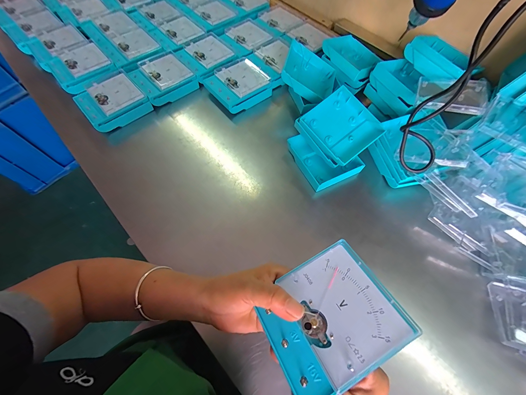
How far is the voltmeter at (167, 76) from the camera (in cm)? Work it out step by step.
Endpoints: (147, 59), (180, 98)
Real span: about 11.5 cm
Apparent span = sqrt((180 - 147)^2 + (98 - 59)^2) = 51 px
Focal length: about 230 px
Distance from the camera = focal length * real span / apparent span = 230 * 11.5 / 51 = 51.9 cm
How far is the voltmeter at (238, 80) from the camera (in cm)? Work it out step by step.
Endpoints: (212, 94), (266, 65)
Real span: about 13.7 cm
Apparent span = sqrt((266 - 212)^2 + (94 - 65)^2) = 61 px
Distance from the camera = focal length * real span / apparent span = 230 * 13.7 / 61 = 51.7 cm
